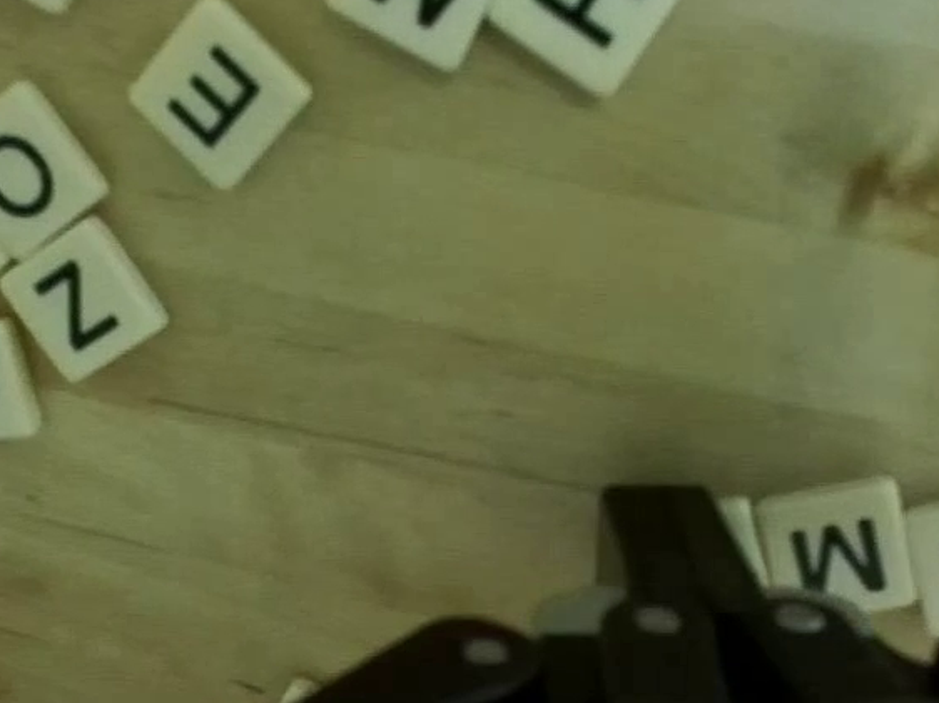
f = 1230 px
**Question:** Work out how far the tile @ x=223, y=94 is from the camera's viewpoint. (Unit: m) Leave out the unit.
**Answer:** 0.162

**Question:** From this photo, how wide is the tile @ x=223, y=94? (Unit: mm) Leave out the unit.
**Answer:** 19

